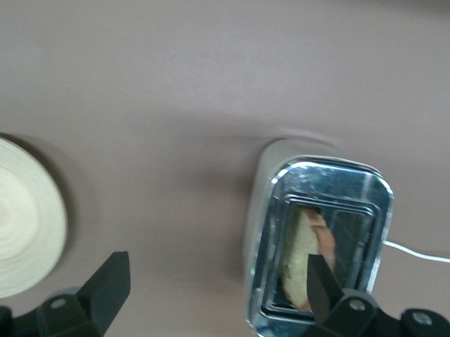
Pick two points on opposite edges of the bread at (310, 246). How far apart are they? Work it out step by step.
Actual size ≈ 11.0 cm
Endpoints: (298, 309), (317, 212)
Size in the image = √((317 − 298)² + (309 − 212)²) = 99 px
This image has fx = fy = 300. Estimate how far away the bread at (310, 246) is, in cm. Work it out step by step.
Depth = focal length × actual size ÷ size in the image = 300 × 11.0 ÷ 99 = 33.3 cm
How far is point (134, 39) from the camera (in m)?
0.50
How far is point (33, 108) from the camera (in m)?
0.52
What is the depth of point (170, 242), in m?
0.56
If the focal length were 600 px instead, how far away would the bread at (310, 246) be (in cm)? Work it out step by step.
Depth = focal length × actual size ÷ size in the image = 600 × 11.0 ÷ 99 = 66.7 cm
